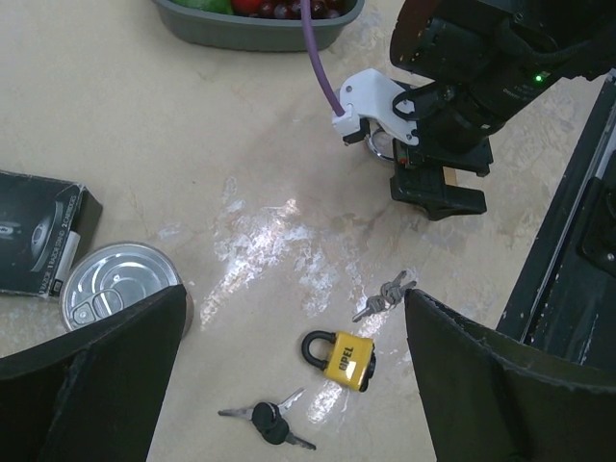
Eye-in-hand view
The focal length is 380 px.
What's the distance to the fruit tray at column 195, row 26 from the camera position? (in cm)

40.3 cm

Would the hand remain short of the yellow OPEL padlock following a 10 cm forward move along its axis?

no

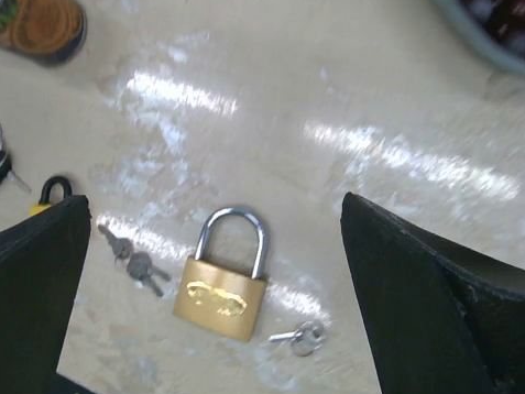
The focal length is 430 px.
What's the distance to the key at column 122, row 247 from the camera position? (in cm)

38.2 cm

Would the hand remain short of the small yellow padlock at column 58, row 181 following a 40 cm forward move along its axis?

no

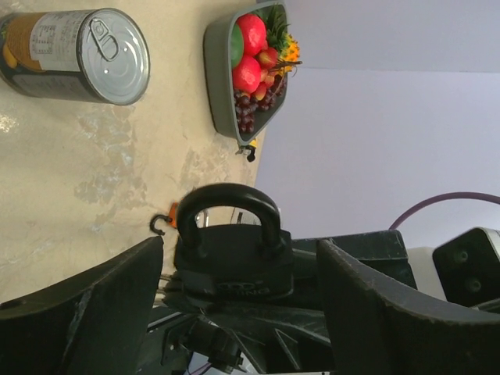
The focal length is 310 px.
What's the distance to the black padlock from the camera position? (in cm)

13.4 cm

